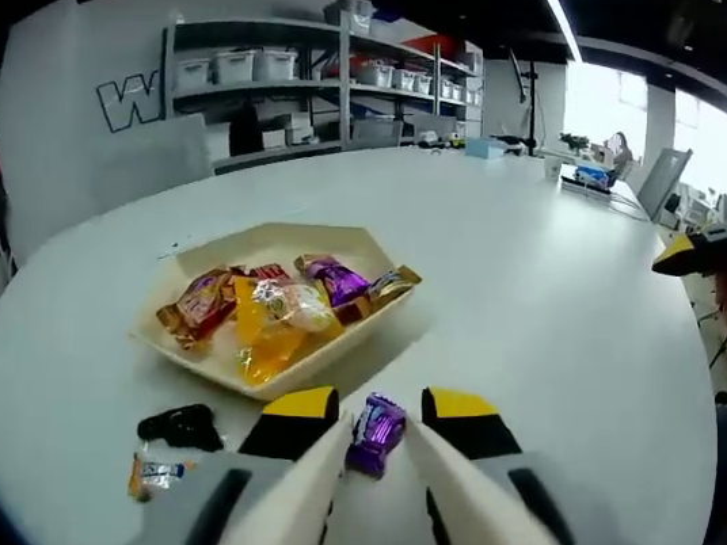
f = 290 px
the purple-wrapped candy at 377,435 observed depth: 12 cm.
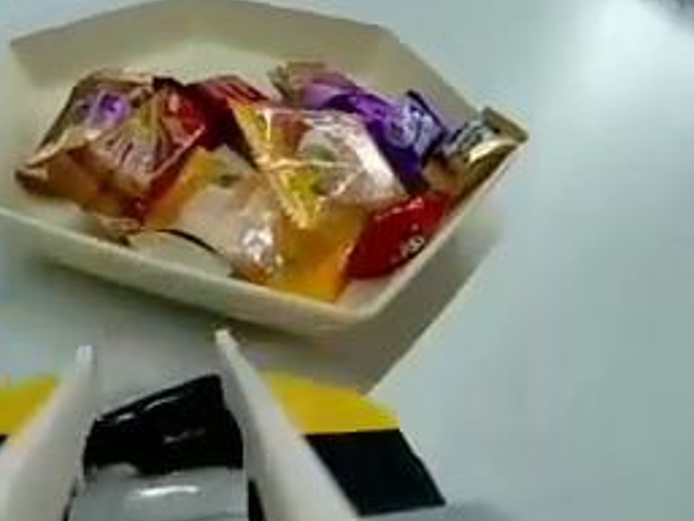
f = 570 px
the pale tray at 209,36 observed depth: 28 cm.
